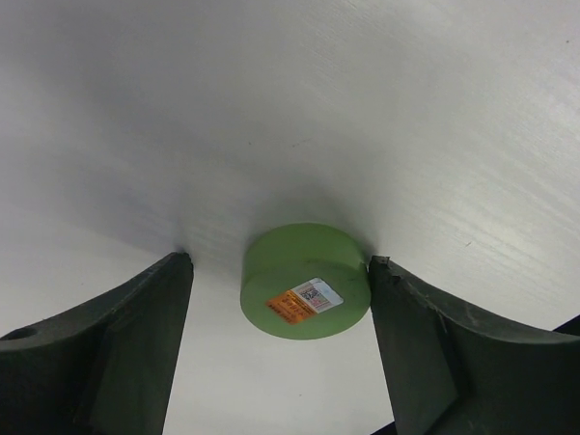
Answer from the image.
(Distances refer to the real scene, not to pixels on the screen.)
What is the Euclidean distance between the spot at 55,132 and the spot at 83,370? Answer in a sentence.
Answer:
The estimated distance from the spot at 83,370 to the spot at 55,132 is 78 mm.
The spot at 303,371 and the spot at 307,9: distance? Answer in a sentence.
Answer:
The estimated distance from the spot at 307,9 to the spot at 303,371 is 179 mm.
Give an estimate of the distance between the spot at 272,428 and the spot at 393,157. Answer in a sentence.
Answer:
Going straight from the spot at 272,428 to the spot at 393,157 covers 217 mm.
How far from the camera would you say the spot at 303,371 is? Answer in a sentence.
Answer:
The estimated depth of the spot at 303,371 from the camera is 209 mm.
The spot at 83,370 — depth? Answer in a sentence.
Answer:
From where the picture was taken, the spot at 83,370 is about 69 mm away.
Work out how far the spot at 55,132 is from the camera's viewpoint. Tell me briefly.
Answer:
The depth of the spot at 55,132 is 114 mm.
